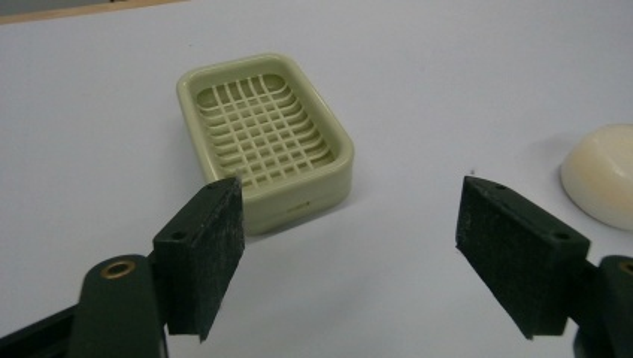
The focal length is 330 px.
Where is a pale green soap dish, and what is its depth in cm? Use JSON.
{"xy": [270, 139], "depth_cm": 21.3}
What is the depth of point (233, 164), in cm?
19.9
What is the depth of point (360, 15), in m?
0.346
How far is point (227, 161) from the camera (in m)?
0.196
